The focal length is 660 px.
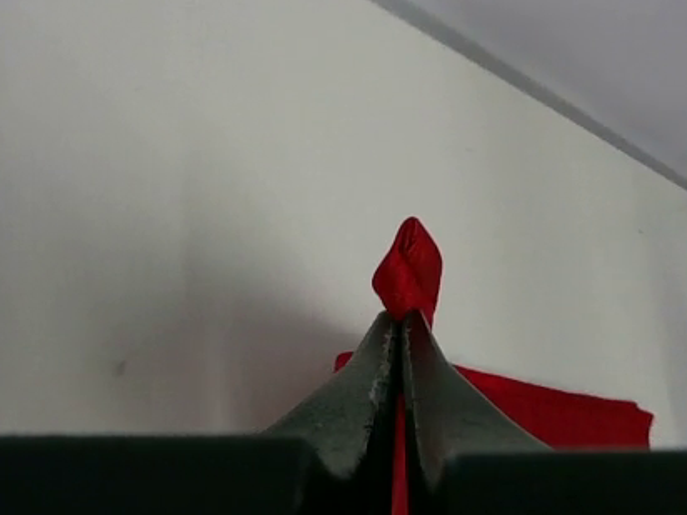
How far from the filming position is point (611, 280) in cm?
49.4

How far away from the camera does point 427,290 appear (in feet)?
0.491

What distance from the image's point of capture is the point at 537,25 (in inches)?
16.87

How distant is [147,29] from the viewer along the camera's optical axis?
0.252 m

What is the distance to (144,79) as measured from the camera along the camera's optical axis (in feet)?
0.809

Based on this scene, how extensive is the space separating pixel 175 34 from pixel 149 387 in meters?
0.137

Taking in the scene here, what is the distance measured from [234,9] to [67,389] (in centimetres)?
17.3

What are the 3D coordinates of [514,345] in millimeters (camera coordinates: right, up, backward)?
(100, -52, -376)

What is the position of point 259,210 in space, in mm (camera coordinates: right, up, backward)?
(-34, 19, -269)

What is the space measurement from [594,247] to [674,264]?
7.01 inches

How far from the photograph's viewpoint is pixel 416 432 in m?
0.084

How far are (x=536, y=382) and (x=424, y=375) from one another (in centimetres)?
30.1

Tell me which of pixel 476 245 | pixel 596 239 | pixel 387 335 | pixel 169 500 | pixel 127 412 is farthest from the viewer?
pixel 596 239

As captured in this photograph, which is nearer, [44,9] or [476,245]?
[44,9]

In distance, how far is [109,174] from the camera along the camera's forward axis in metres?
0.228

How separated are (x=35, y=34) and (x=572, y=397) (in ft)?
1.140

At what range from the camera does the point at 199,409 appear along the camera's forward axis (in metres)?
0.230

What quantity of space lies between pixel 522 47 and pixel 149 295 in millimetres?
338

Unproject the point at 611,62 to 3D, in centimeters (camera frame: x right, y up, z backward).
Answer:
(20.4, 14.9, -47.8)

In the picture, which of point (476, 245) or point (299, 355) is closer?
point (299, 355)

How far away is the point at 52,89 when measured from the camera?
22.1 centimetres

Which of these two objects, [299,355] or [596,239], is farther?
[596,239]

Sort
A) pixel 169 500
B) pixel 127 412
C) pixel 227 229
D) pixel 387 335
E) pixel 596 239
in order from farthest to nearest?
pixel 596 239
pixel 227 229
pixel 127 412
pixel 387 335
pixel 169 500
